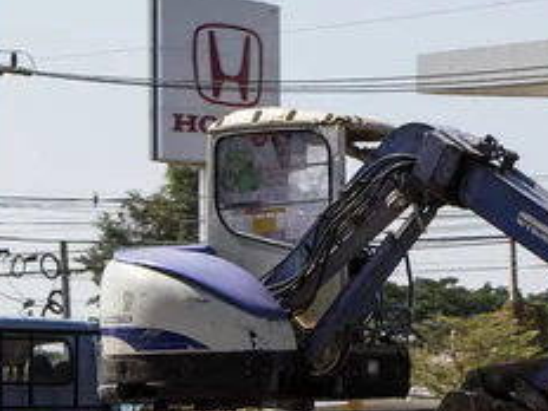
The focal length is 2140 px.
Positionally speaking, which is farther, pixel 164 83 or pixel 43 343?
pixel 164 83

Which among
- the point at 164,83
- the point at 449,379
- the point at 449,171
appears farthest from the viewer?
the point at 449,379

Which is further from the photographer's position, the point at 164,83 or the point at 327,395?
the point at 164,83

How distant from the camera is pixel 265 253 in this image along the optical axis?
53.3 feet

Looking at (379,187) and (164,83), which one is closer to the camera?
(379,187)

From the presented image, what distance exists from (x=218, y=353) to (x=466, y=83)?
3331 centimetres

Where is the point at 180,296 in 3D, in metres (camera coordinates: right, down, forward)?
(-0.67, 0.65, 15.36)

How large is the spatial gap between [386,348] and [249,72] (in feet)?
93.4

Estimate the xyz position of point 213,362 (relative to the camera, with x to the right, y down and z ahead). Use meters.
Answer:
(-0.43, 1.12, 15.21)

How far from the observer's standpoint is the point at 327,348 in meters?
15.5

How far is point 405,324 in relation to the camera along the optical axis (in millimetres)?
16202

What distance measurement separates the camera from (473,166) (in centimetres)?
1495

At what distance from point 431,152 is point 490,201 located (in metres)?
0.56

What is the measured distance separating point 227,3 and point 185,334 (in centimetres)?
2932

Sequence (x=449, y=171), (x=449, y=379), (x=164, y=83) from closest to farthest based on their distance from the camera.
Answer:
1. (x=449, y=171)
2. (x=164, y=83)
3. (x=449, y=379)

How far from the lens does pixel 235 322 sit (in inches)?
598

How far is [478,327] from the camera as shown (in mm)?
69370

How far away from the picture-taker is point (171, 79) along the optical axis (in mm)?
41986

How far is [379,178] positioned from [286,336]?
1312 mm

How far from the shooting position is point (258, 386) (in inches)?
596

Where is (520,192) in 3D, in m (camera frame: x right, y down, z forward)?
(1.69, -0.09, 14.67)

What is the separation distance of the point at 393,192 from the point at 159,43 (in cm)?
2764

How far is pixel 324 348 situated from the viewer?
50.9 ft
